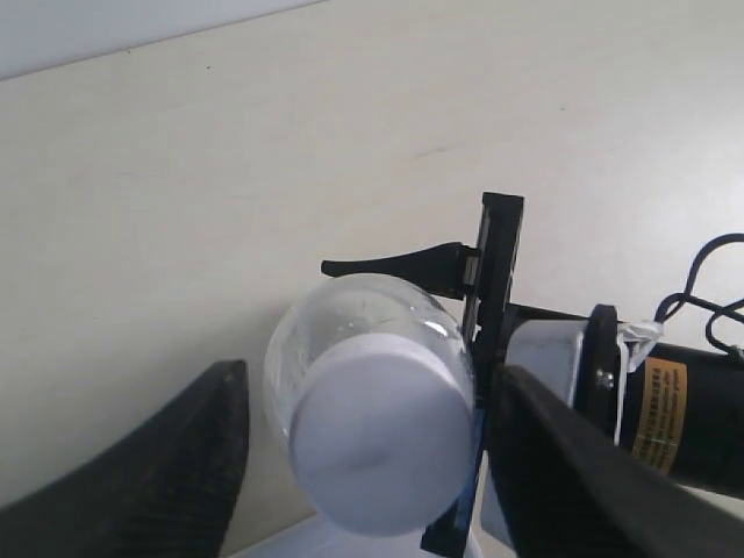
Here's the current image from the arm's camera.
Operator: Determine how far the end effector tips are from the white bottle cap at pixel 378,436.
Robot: 0.7 cm
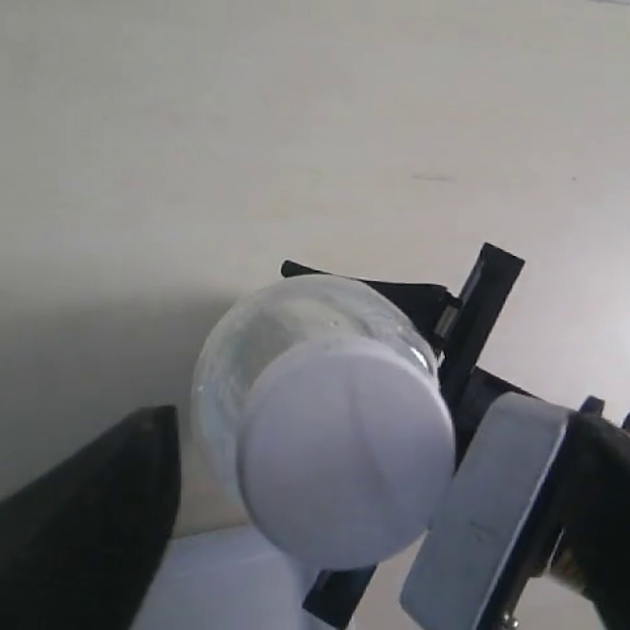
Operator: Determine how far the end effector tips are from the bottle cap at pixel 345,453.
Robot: 0.7 cm
